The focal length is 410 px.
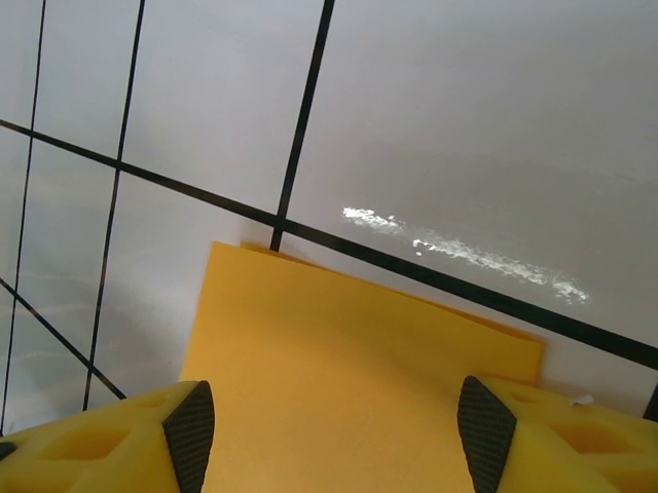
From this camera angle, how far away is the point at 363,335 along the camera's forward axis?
0.352 feet

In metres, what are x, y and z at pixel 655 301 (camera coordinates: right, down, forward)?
(0.061, 0.009, 0.075)

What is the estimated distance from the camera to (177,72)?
0.508 ft

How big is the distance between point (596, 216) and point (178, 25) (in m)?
0.155

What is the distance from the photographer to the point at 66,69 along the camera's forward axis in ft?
0.682

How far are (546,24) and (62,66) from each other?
0.229 m

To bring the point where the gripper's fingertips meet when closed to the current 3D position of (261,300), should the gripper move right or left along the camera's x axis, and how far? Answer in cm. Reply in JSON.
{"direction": "left", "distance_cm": 2.3}

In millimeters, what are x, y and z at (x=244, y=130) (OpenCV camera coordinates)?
(-28, -40, 135)

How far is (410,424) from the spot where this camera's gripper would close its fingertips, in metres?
0.022

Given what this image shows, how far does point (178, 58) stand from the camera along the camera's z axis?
0.154 metres

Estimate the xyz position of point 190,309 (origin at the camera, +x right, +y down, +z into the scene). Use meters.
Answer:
(-0.052, 0.022, 0.153)

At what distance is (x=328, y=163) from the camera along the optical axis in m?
0.116

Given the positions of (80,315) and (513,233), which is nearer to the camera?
(513,233)

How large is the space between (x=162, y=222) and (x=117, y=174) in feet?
0.134

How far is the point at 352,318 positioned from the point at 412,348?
0.059ft

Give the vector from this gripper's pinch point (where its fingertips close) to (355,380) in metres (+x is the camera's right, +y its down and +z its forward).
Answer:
(0.005, 0.000, 0.016)

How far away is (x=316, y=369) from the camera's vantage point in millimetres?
115

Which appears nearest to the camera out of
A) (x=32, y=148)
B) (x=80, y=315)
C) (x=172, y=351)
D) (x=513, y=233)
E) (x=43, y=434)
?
(x=43, y=434)

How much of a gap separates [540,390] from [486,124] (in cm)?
5.7

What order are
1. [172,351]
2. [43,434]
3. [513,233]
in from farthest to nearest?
[172,351] > [513,233] > [43,434]

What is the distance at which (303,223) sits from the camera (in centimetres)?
12.1

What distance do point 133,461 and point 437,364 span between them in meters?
0.067

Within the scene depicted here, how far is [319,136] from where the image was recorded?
4.61 inches

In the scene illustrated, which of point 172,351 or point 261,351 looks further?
point 172,351

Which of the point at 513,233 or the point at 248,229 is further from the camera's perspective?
the point at 248,229

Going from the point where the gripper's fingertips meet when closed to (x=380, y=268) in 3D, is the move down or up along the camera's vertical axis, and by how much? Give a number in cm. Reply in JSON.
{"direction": "up", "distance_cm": 3.0}

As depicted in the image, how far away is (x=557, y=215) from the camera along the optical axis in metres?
0.083
